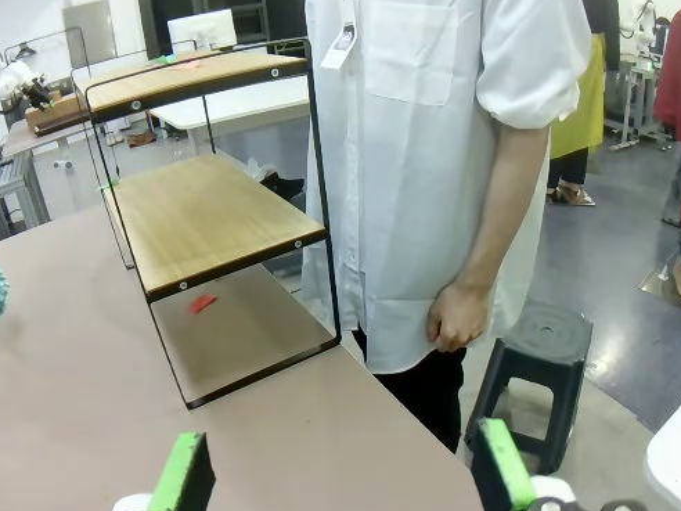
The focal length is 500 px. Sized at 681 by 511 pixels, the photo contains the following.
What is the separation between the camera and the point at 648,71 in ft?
11.143

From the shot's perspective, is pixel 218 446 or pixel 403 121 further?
pixel 403 121

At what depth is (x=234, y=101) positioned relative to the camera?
2.107 metres

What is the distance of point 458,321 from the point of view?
688 mm

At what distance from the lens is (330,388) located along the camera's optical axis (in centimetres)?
55.0

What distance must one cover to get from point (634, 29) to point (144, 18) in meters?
5.857

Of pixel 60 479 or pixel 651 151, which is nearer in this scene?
pixel 60 479

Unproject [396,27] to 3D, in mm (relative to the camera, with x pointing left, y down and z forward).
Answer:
(-73, -294, 595)

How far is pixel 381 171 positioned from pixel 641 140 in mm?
4356

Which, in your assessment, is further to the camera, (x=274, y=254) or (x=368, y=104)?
(x=368, y=104)

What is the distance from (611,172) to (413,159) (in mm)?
3263

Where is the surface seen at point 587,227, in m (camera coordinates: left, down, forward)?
(-1.370, -0.173, 2.541)

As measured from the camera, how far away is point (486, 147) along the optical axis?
63.0 centimetres

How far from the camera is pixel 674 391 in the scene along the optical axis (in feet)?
4.762

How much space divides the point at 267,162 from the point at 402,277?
6.925ft

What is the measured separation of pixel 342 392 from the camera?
1.780 ft

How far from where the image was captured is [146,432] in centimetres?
50.1

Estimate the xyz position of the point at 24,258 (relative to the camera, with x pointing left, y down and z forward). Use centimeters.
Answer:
(67.4, -0.6, 91.8)

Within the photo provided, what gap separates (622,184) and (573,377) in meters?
2.435

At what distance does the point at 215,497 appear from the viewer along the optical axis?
42.5 centimetres

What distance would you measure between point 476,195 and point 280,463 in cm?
42.7

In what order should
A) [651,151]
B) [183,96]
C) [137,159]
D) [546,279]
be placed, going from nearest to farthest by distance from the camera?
[183,96] < [546,279] < [651,151] < [137,159]

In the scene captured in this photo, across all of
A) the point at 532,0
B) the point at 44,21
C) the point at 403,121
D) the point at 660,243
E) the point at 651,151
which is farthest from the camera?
the point at 44,21
